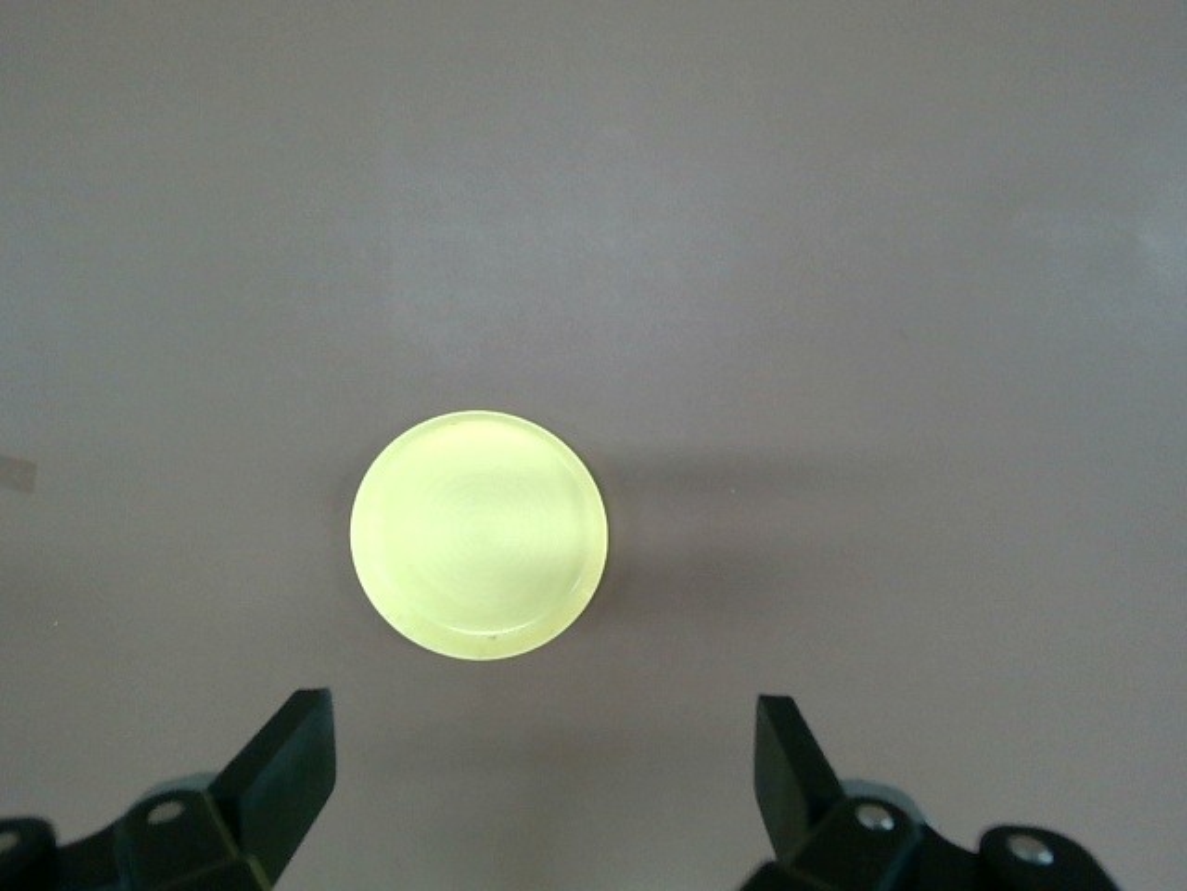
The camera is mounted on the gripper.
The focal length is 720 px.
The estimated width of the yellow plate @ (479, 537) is 18.6 cm.
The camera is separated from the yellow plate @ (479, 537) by 53.5 cm.
